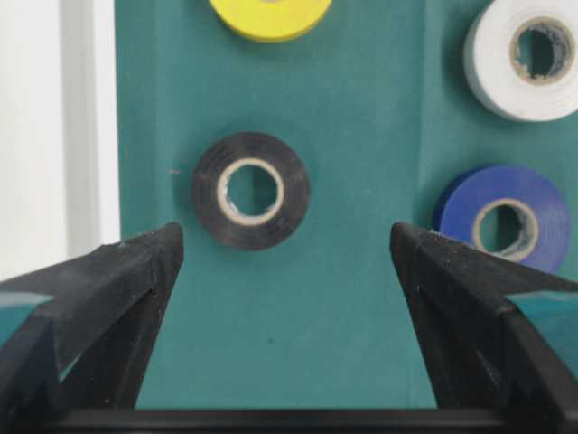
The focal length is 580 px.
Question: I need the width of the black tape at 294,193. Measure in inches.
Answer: 2.6 in.

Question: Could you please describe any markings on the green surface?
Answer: The green surface is mostly plain, with a few small pale specks scattered over it.

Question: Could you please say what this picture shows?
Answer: Seen from above between two dark gripper fingers, rolls of tape in different colours lie on a green surface, with a white strip along the left side.

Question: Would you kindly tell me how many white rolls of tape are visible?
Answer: One white roll

